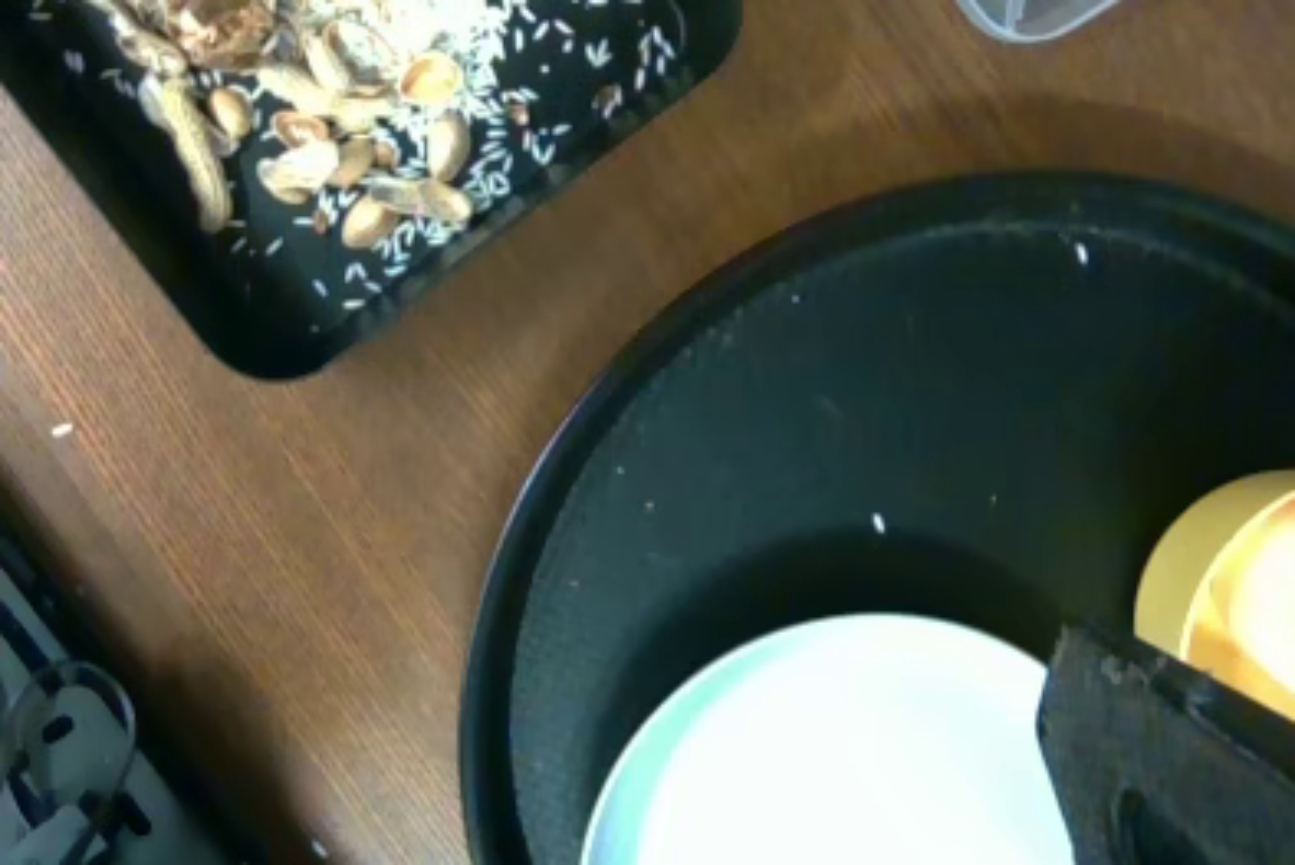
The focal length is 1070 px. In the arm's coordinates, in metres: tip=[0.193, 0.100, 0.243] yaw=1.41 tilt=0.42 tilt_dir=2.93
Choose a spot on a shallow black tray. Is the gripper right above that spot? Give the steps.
Shallow black tray: at (997, 363)
Where the gripper would land: (517, 381)
Error right in the image ~ 0.159 m
Error up in the image ~ 0.007 m
Image right, in the arm's axes = (cos(yaw), sin(yaw)) = (cos(1.41), sin(1.41)) = (0.160, 0.987)
Image up, in the arm's axes = (-sin(yaw), cos(yaw)) = (-0.987, 0.160)
Move = error right * image right + error up * image up = 0.159 * (0.160, 0.987) + 0.007 * (-0.987, 0.160) = (0.019, 0.158) m
New position = tip + move = (0.193, 0.100) + (0.019, 0.158) = (0.212, 0.258) m
Distance to move = sqrt(0.019**2 + 0.158**2) = 0.159 m
Lined up (within 0.02 m)? 0.159 >= 0.02, so no
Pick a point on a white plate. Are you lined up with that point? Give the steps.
White plate: at (829, 774)
Where the gripper would land: (517, 381)
Error right in the image ~ 0.106 m
Error up in the image ~ -0.133 m
Image right, in the arm's axes = (cos(yaw), sin(yaw)) = (cos(1.41), sin(1.41)) = (0.160, 0.987)
Image up, in the arm's axes = (-sin(yaw), cos(yaw)) = (-0.987, 0.160)
Move = error right * image right + error up * image up = 0.106 * (0.160, 0.987) + (-0.133) * (-0.987, 0.160) = (0.148, 0.083) m
New position = tip + move = (0.193, 0.100) + (0.148, 0.083) = (0.341, 0.183) m
Distance to move = sqrt(0.148**2 + 0.083**2) = 0.170 m
Lined up (within 0.02 m)? 0.170 >= 0.02, so no
